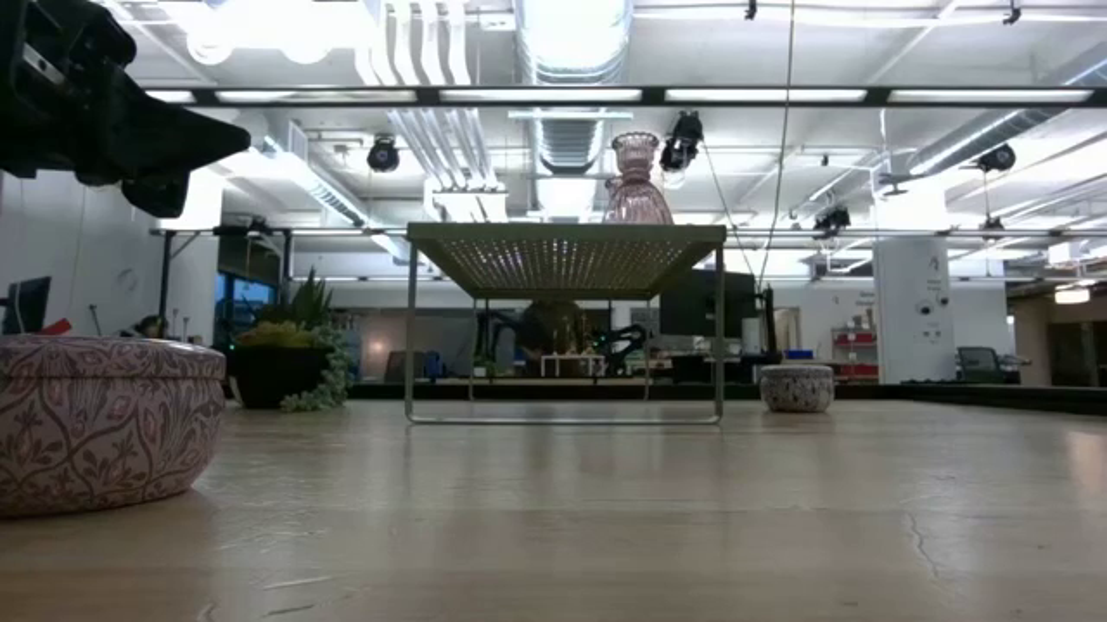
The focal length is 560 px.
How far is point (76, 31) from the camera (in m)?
0.349
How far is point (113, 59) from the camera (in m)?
0.386
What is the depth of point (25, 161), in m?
0.350
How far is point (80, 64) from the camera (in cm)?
36.2
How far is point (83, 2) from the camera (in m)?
0.351
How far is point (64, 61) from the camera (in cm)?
34.2
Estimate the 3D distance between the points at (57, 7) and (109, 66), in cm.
5.8
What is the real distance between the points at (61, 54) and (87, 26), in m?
0.025
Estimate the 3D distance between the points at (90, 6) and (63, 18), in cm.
1.7
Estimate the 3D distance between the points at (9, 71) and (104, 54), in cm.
12.2
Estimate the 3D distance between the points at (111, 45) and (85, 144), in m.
0.082
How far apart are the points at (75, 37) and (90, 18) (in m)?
0.016
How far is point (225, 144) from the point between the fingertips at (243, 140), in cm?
1.2
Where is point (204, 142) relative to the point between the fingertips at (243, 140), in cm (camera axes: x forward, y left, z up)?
-1.5, 1.7, -0.6
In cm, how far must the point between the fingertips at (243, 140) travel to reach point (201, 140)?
2.4
